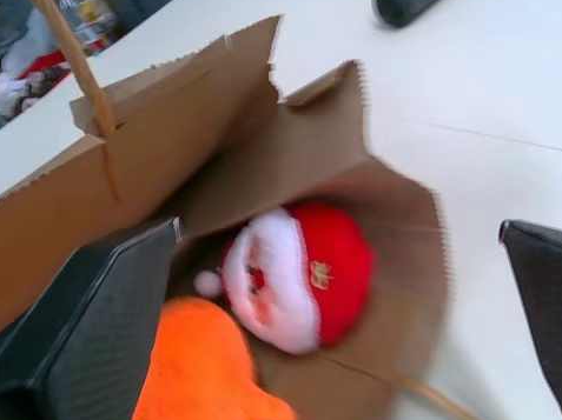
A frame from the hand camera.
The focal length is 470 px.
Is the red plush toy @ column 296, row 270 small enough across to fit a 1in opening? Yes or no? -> No
